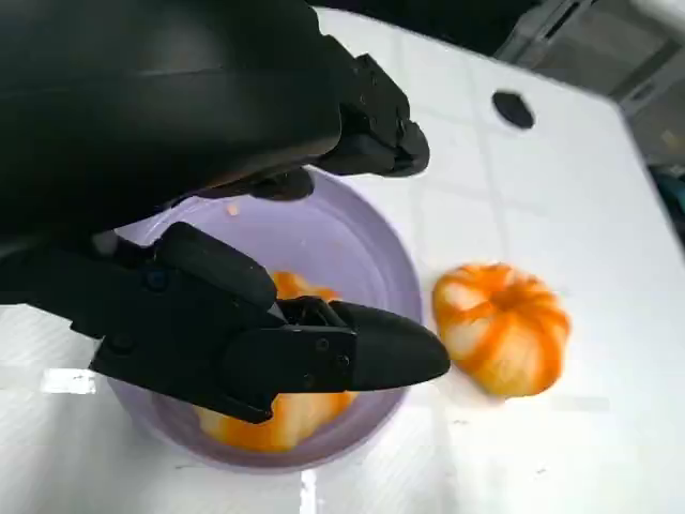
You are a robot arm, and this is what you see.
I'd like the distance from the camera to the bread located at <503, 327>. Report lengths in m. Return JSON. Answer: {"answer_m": 0.280}
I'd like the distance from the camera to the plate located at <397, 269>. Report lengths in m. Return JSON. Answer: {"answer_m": 0.296}
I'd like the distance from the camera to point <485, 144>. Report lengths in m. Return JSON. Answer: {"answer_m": 0.427}
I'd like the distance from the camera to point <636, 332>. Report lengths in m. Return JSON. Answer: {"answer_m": 0.384}
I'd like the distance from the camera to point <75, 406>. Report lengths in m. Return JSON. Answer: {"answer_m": 0.213}
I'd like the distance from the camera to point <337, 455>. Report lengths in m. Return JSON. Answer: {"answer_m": 0.220}
